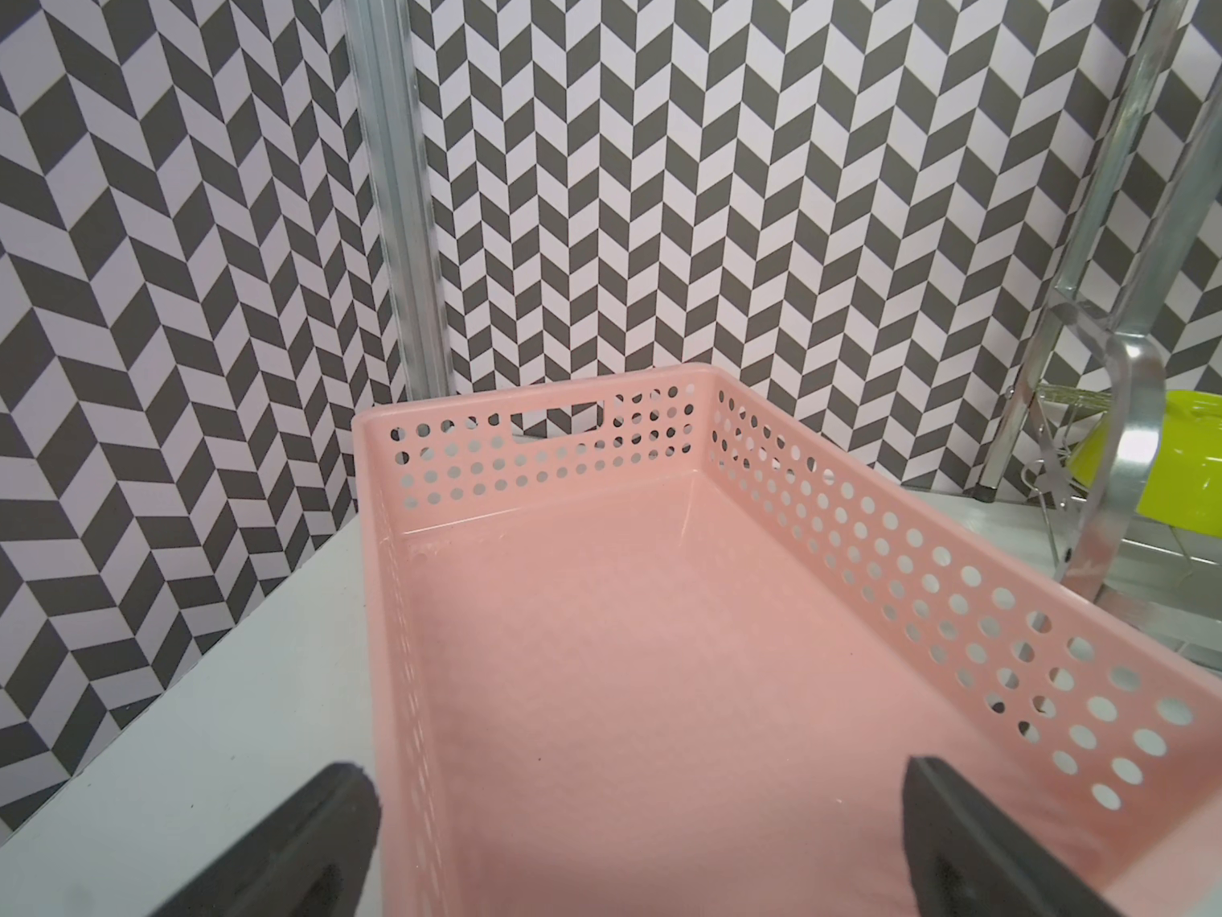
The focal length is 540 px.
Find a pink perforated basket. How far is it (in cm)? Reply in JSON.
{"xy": [684, 627], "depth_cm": 29.6}
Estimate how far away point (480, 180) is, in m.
0.458
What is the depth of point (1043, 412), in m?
0.394
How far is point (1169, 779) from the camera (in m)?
0.183
